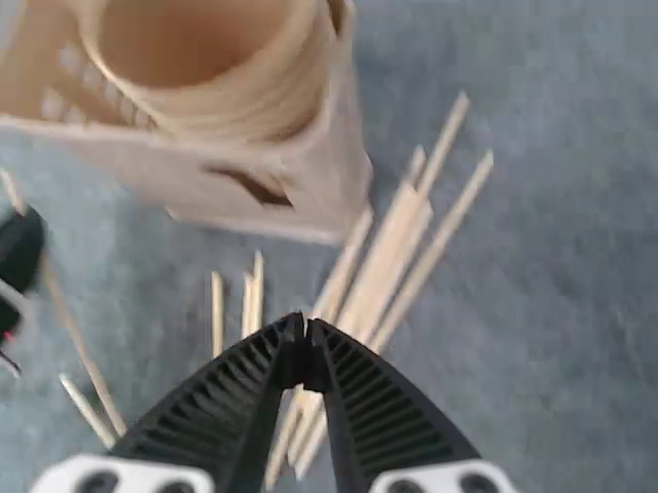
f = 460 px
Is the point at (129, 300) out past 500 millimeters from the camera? no
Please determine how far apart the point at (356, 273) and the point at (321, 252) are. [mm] From the point at (356, 273) to the point at (321, 252) it is 28 millimeters.
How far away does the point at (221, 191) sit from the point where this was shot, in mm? Relative to the camera, the point at (221, 191) sits at a depth of 252 millimeters.
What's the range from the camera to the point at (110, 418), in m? In camera coordinates, the point at (110, 418) has a depth of 0.312 meters.
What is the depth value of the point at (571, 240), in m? The point at (571, 240) has a depth from the camera of 0.292 meters.
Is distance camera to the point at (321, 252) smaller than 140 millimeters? no
